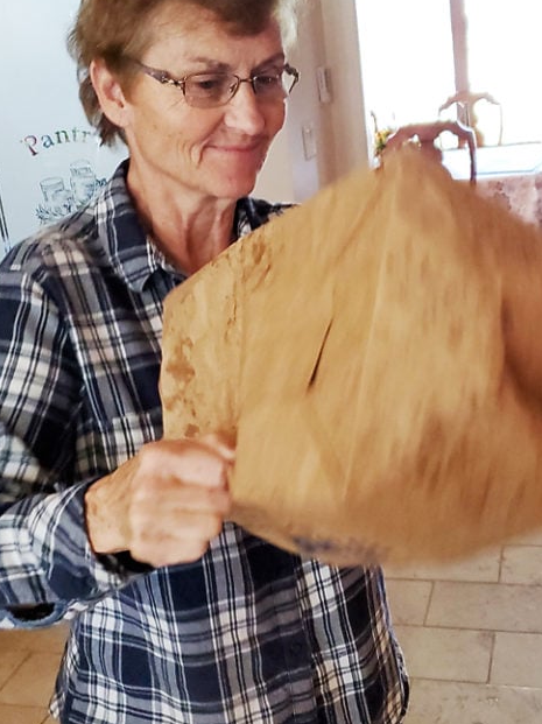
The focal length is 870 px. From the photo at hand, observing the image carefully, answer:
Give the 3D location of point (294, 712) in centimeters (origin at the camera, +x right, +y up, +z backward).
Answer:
(2, -33, -83)

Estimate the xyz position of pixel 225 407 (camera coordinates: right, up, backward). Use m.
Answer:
(-0.03, -0.03, -0.50)

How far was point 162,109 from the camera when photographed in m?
0.74

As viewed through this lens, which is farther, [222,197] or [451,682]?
[451,682]

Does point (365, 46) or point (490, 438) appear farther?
point (365, 46)

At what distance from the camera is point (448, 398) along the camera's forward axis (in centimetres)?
36

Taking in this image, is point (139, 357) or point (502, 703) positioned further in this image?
point (502, 703)

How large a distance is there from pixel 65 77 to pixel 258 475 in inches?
76.9

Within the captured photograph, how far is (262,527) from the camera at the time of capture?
47 cm

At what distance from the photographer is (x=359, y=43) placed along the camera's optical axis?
282 centimetres

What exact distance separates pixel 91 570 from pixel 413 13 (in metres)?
6.36

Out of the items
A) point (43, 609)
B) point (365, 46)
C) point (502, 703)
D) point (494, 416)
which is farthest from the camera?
point (365, 46)

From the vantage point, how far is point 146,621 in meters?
0.79

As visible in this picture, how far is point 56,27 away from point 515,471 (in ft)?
6.79

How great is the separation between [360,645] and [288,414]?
0.52m

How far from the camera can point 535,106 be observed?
626 cm

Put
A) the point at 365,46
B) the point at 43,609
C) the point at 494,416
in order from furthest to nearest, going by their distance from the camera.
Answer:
the point at 365,46
the point at 43,609
the point at 494,416

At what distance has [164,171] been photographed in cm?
77

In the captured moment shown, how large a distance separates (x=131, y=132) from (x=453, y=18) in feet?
19.9

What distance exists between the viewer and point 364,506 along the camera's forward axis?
38 centimetres

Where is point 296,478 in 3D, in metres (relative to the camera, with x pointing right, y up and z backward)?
(0.01, -0.05, -0.40)

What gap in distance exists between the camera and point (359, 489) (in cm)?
38

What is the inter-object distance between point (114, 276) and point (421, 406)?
453 mm
